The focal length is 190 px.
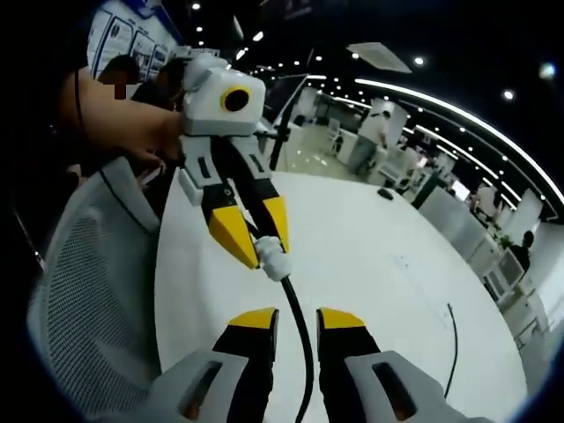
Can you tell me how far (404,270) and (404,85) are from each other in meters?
5.193

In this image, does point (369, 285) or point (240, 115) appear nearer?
point (240, 115)

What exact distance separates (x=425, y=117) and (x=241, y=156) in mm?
6719

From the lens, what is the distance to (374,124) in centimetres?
303.6

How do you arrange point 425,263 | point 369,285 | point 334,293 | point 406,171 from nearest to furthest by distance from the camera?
point 334,293 → point 369,285 → point 425,263 → point 406,171

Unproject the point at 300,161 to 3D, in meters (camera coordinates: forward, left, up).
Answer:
(3.408, -0.229, 1.079)

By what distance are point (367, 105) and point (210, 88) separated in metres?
6.634

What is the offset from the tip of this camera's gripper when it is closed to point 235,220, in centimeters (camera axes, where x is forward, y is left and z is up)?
(0.2, 4.1, 6.0)

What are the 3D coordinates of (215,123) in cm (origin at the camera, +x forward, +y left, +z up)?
(14.1, 6.5, 8.4)

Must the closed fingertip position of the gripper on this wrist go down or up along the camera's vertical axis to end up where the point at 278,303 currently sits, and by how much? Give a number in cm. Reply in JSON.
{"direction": "down", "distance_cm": 7.3}

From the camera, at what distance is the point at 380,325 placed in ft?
0.916

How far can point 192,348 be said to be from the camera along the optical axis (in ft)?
0.573

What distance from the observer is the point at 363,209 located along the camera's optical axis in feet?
2.174

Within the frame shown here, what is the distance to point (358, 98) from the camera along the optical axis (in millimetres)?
5003

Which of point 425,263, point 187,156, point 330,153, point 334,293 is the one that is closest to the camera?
point 187,156

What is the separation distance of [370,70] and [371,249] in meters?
5.406

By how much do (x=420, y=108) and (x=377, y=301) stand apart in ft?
20.702

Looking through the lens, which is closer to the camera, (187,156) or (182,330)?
(187,156)

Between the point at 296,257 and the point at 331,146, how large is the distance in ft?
15.288

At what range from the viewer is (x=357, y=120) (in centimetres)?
499.8

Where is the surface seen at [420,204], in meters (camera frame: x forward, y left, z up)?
(2.115, -1.825, 0.206)

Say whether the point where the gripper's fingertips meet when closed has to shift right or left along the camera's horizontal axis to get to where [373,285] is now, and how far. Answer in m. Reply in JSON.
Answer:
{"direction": "right", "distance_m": 0.181}

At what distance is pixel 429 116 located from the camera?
3.936 meters

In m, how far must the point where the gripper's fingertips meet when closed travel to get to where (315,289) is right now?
0.208

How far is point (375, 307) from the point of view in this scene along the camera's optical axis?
0.315 m

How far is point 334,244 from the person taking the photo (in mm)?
440

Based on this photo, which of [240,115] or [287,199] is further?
[287,199]
